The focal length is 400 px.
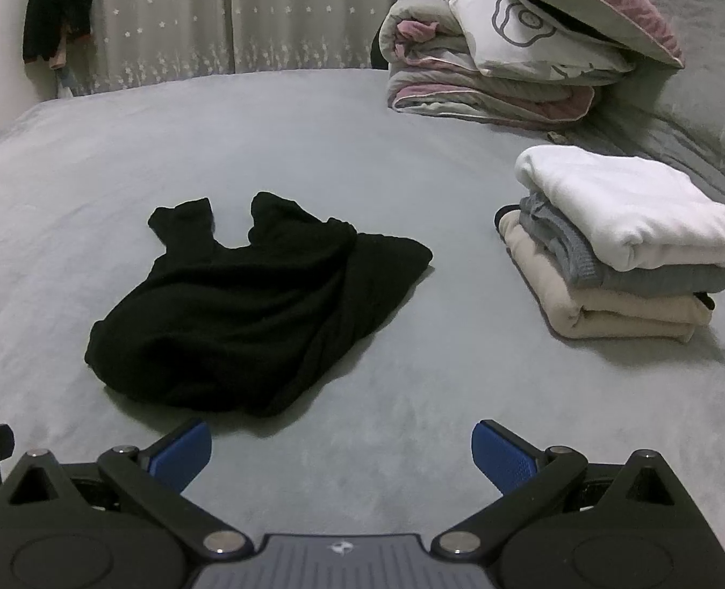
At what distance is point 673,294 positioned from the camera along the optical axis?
0.27 meters

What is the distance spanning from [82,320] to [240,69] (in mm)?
2290

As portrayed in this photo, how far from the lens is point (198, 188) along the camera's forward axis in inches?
18.93

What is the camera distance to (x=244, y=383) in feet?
0.73

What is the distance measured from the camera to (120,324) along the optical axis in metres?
0.23

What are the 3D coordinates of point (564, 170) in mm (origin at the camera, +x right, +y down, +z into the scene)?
(175, -110, 304)

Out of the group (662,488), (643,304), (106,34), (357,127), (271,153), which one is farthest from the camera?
(106,34)

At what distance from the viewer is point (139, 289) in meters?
0.26

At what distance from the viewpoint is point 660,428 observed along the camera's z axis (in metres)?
0.23

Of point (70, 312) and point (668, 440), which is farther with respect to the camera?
point (70, 312)

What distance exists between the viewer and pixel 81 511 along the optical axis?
5.0 cm

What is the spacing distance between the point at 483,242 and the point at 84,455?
1.334 feet

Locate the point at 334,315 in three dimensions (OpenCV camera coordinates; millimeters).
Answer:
(-20, 15, 292)

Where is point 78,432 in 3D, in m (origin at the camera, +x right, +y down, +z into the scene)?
(-0.195, 0.091, 0.211)

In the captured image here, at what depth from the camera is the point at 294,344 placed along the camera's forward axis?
26.0 cm

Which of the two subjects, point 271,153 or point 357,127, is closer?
point 271,153

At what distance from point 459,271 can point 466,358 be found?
106mm

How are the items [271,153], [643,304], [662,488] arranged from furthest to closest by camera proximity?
1. [271,153]
2. [643,304]
3. [662,488]

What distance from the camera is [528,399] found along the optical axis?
260 mm

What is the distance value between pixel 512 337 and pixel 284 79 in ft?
3.63

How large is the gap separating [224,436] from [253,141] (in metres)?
0.54

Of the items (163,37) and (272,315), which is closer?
(272,315)

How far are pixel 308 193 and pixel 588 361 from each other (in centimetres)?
35.6
